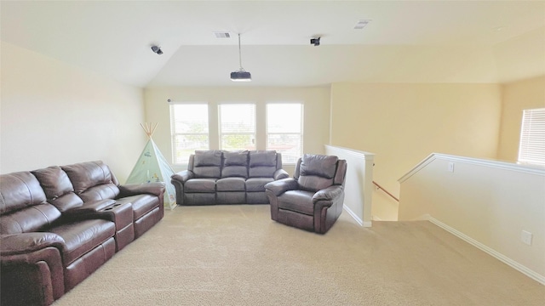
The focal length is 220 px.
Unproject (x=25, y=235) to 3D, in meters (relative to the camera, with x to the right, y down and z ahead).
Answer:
(-2.02, 0.67, 1.77)

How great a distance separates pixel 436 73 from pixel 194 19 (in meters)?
5.15

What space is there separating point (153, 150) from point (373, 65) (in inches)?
191

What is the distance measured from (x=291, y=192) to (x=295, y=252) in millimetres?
987

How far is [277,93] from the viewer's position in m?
5.52

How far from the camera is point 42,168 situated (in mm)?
2758

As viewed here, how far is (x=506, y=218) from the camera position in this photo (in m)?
2.41

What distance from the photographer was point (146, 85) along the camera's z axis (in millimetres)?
5277

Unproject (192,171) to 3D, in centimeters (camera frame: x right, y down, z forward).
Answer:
(-172, 39, 468)

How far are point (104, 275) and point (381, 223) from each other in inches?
142

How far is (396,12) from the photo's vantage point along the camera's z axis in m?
3.01

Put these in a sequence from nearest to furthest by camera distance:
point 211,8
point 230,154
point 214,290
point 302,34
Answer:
point 214,290, point 211,8, point 302,34, point 230,154

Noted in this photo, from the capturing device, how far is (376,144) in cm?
541

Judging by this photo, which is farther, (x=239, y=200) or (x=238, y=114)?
(x=238, y=114)

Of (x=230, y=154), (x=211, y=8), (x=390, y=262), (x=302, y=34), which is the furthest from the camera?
(x=230, y=154)

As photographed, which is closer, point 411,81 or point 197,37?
point 197,37

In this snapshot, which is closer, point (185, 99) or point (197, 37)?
point (197, 37)

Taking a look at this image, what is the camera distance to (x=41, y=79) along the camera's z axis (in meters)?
2.87

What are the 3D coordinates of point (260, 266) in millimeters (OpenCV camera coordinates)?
(-131, 1206, 2303)

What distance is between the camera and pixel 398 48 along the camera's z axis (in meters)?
4.27

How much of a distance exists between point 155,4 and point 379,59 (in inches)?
162

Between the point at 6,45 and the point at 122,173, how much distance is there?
2.71m

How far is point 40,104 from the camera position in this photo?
2.86m
